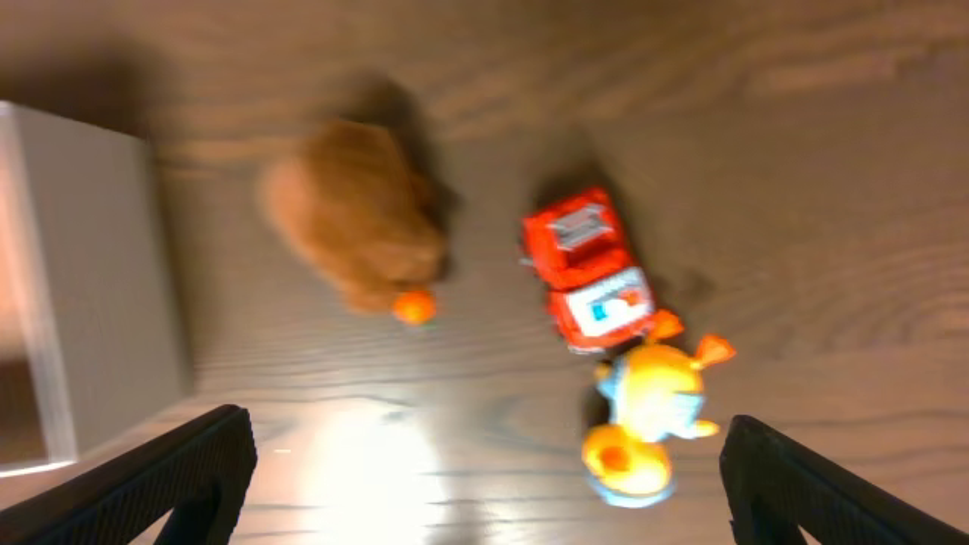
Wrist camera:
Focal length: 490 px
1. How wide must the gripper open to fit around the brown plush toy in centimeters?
10.1 cm.
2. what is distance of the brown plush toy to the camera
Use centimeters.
25.2 cm.
